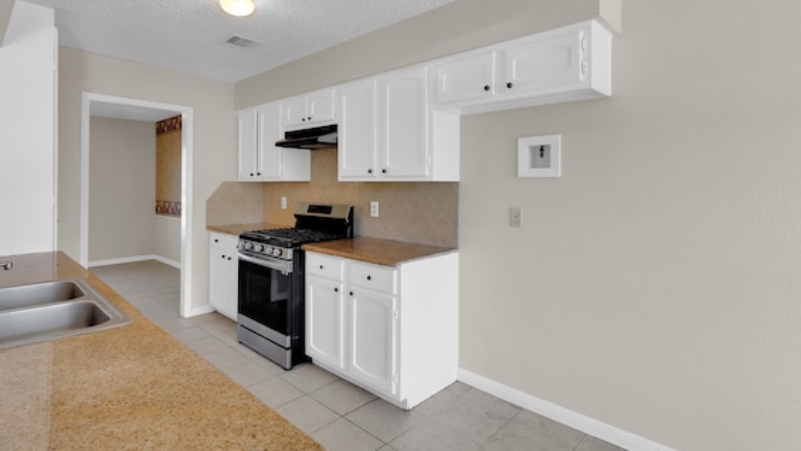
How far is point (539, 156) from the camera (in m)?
2.471
